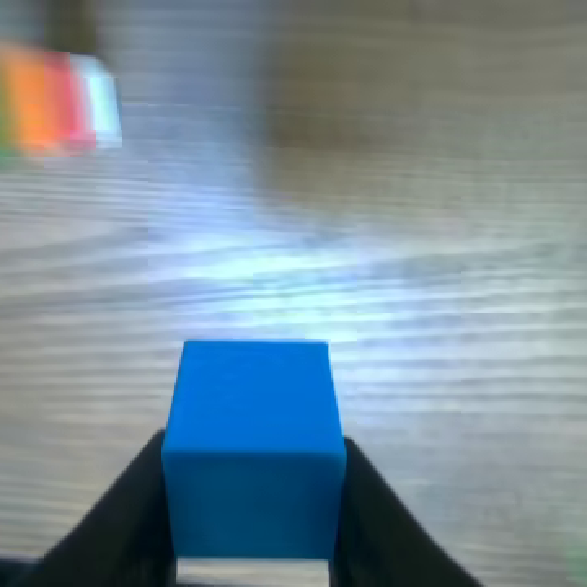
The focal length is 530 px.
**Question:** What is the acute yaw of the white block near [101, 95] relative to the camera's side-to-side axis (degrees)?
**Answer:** 79°

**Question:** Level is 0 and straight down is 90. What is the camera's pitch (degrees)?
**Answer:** 66°

